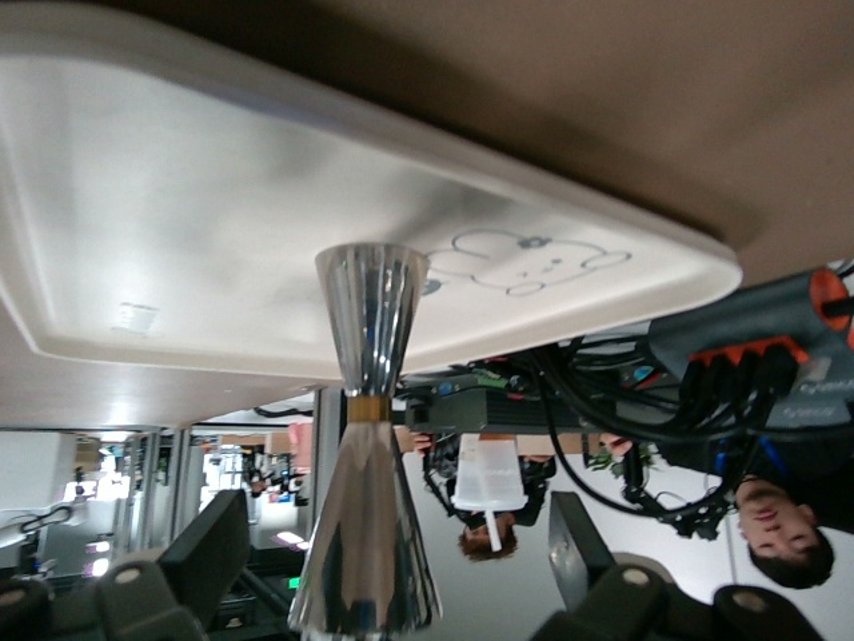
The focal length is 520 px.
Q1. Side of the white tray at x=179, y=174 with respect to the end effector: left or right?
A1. left

